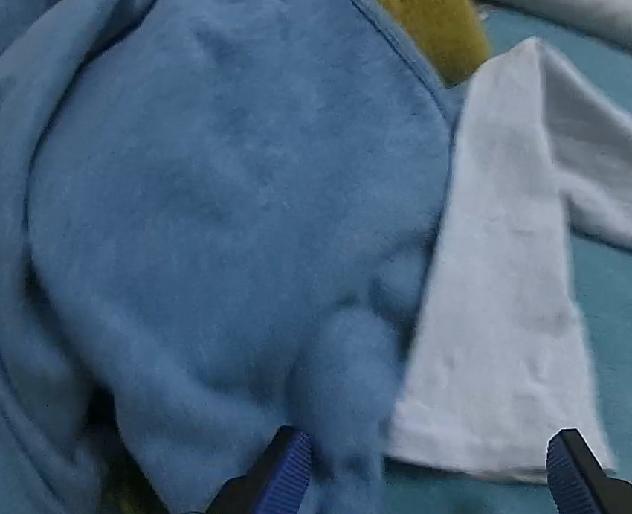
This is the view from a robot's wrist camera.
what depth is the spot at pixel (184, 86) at Approx. 10.7cm
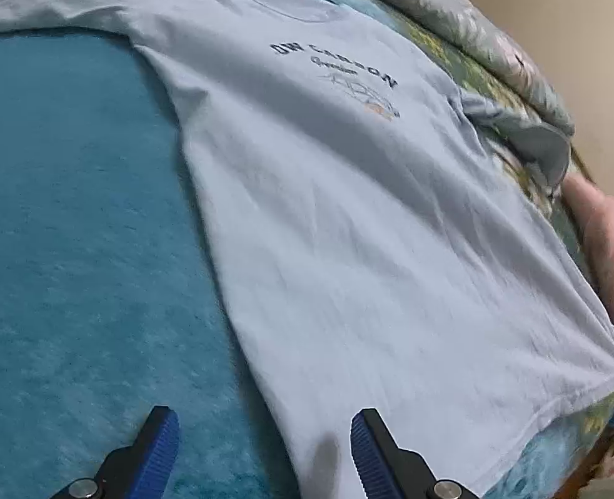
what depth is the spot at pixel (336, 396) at Approx. 14.0cm
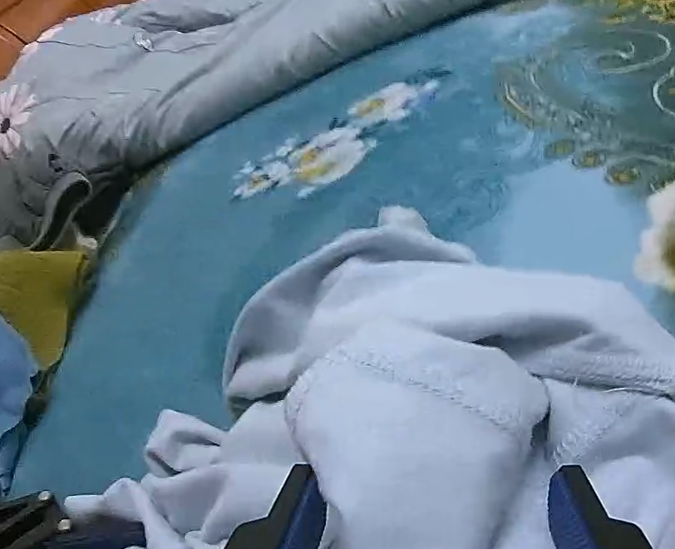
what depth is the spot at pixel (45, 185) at Approx. 58.7cm
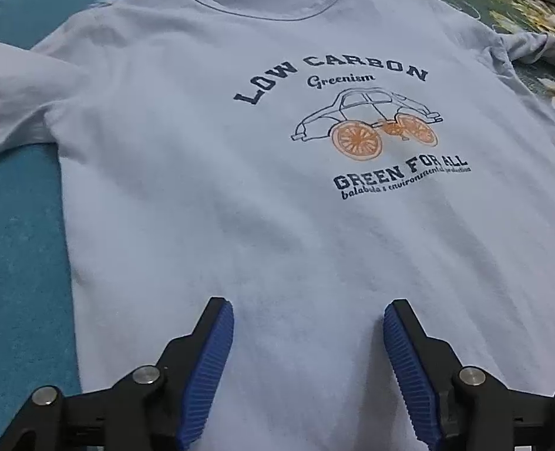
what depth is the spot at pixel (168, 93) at Approx. 17.5cm
